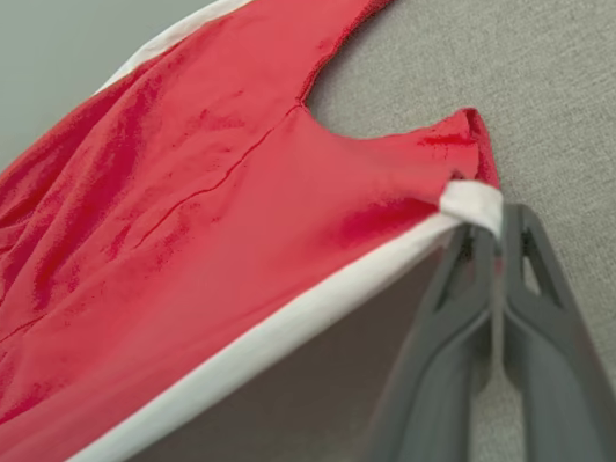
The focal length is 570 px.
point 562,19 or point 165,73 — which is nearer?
point 562,19

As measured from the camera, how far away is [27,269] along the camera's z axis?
1.198 feet

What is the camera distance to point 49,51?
93.3 cm

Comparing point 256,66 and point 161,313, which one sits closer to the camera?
point 161,313

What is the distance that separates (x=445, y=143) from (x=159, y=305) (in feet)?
0.49

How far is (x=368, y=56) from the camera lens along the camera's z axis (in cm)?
29.8

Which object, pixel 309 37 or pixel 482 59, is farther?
pixel 309 37

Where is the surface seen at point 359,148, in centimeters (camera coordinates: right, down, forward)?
(2.2, -3.5, 25.0)

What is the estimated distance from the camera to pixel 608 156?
0.610 ft

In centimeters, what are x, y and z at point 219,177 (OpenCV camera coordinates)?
(-4.2, -2.7, 30.6)

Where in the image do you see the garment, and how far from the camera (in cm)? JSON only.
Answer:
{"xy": [177, 225], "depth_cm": 30.4}

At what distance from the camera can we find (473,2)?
269mm

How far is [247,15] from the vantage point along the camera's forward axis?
0.38 meters

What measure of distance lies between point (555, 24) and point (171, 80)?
23.7cm

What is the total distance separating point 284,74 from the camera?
12.52 inches

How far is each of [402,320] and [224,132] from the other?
159 millimetres

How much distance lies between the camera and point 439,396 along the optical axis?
0.225 ft

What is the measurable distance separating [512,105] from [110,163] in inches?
9.24
